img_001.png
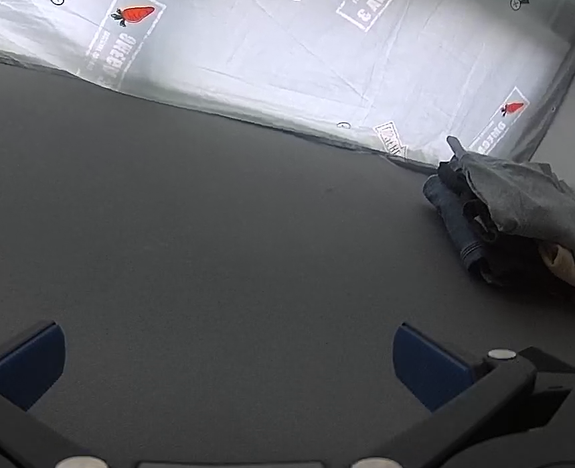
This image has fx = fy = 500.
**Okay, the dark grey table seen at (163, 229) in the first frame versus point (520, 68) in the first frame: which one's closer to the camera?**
dark grey table seen at (163, 229) in the first frame

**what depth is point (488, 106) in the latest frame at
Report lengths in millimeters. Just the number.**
1088

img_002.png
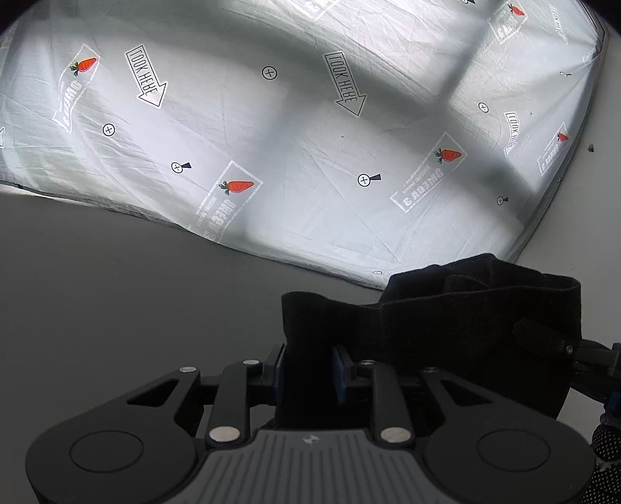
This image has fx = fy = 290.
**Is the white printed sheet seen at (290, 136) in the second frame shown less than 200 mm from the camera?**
no

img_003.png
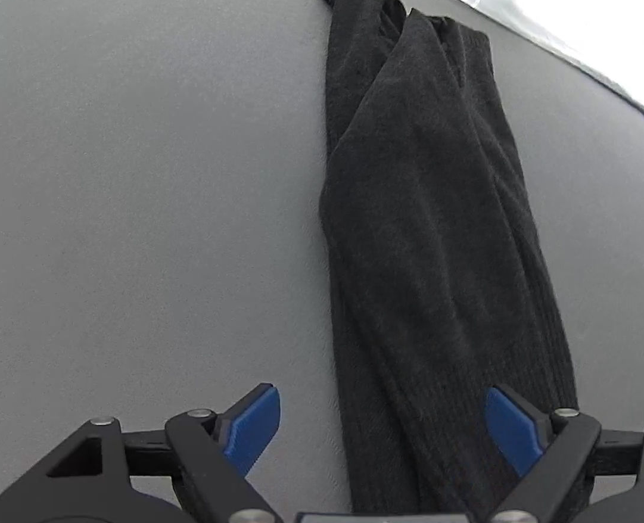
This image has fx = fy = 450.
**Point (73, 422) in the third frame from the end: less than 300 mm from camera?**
no

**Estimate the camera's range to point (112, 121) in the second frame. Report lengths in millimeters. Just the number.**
458

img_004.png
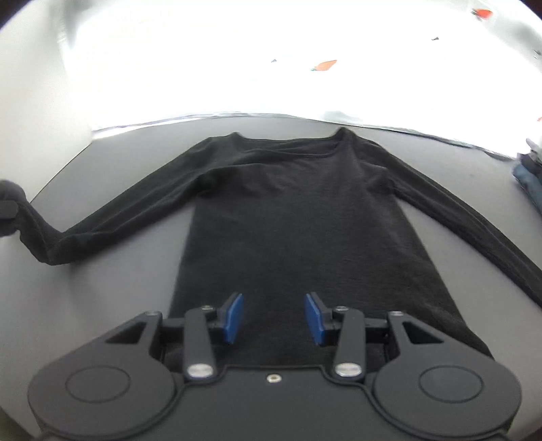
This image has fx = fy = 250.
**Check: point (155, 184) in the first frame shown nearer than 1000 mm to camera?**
yes

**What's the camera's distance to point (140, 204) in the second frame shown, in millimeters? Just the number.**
591

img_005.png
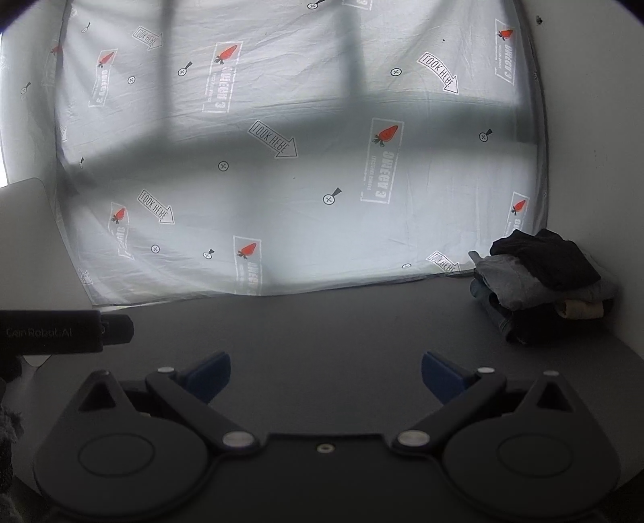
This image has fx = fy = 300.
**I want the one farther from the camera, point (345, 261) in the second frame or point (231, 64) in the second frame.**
point (345, 261) in the second frame

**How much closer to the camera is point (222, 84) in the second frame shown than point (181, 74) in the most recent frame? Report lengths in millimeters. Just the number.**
145

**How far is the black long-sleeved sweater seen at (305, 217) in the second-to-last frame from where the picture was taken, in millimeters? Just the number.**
350

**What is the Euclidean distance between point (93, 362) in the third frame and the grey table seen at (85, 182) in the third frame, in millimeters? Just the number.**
104

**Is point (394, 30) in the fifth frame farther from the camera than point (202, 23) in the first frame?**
no

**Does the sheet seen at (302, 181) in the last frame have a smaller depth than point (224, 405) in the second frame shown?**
no

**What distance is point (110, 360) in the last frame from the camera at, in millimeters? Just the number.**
624

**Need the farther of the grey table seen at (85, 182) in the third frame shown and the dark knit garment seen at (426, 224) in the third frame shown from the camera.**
dark knit garment

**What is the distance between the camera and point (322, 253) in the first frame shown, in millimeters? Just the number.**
712

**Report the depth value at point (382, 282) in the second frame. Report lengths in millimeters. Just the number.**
875

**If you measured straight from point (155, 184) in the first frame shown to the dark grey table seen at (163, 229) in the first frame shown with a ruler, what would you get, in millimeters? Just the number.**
100

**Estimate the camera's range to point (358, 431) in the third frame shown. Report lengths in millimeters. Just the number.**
219

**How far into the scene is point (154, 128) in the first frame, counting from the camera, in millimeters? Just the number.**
808

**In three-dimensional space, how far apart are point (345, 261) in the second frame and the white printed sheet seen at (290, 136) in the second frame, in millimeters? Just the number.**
368

